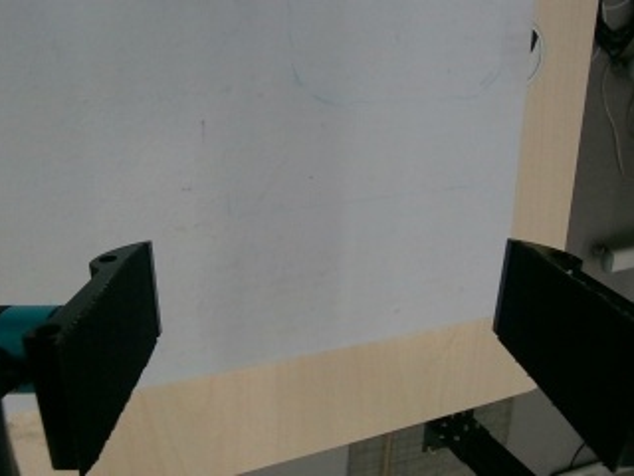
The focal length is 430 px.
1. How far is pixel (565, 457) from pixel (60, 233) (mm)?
2147
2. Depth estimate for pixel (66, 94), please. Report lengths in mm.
238
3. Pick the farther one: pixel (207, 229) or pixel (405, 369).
pixel (405, 369)
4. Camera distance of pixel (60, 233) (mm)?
254
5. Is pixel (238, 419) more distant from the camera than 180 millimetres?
Yep
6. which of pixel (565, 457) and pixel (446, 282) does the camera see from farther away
pixel (565, 457)
